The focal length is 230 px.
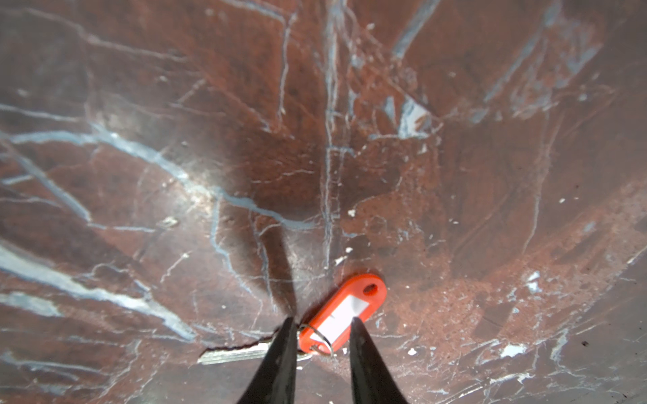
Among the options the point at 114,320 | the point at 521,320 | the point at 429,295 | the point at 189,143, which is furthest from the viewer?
the point at 521,320

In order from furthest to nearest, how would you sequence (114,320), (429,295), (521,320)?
1. (521,320)
2. (429,295)
3. (114,320)

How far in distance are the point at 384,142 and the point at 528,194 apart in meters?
0.065

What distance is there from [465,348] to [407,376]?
0.128ft

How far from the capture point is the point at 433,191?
8.0 cm

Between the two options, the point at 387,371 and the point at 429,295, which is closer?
the point at 387,371

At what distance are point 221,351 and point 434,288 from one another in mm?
102

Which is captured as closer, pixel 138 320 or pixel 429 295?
pixel 138 320

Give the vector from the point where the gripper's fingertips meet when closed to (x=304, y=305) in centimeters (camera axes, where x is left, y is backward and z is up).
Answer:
(0.7, -0.4, 0.9)

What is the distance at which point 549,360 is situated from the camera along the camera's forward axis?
0.550ft

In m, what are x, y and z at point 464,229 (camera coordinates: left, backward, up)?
(-0.057, -0.091, -0.011)

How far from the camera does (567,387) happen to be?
204mm

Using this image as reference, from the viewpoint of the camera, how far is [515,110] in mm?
71

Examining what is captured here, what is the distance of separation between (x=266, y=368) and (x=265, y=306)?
29mm

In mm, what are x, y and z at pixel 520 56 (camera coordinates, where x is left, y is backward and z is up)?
(-55, -63, 38)

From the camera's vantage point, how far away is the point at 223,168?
6.5 cm

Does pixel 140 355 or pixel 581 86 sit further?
pixel 140 355

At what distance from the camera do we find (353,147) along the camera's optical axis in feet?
0.223

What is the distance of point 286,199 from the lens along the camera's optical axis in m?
0.073

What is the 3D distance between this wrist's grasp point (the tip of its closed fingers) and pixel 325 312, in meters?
0.008

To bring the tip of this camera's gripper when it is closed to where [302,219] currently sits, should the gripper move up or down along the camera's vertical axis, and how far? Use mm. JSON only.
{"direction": "up", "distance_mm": 45}

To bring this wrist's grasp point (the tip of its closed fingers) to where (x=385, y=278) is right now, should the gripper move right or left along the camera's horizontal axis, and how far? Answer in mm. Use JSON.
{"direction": "right", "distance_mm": 28}

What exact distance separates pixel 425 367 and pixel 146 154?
0.176m

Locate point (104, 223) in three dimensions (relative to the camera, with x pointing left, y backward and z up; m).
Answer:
(0.065, -0.067, -0.006)

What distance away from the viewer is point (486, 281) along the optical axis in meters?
0.110

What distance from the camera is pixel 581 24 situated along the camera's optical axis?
62mm

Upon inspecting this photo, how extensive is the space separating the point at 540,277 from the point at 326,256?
115 mm
